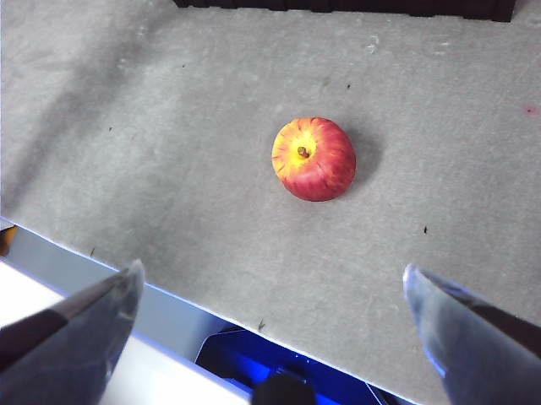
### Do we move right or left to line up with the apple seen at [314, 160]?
right

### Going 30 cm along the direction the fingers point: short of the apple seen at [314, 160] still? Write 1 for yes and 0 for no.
0

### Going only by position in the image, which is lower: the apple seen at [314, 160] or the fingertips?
the fingertips

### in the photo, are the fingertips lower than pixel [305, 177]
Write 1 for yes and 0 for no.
1

